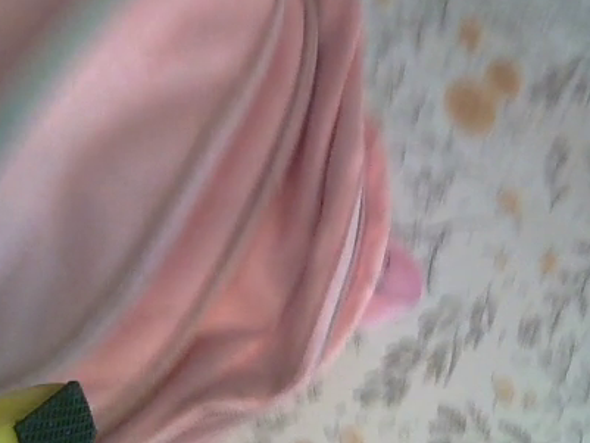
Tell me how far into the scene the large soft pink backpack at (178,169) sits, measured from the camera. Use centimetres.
19.8 cm
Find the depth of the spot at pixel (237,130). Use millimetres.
215 mm
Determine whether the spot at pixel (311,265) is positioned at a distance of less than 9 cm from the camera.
no
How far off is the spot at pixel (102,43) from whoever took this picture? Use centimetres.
18.2 cm
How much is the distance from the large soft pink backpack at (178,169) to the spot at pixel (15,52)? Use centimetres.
6.1 cm
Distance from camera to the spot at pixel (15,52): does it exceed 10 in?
no
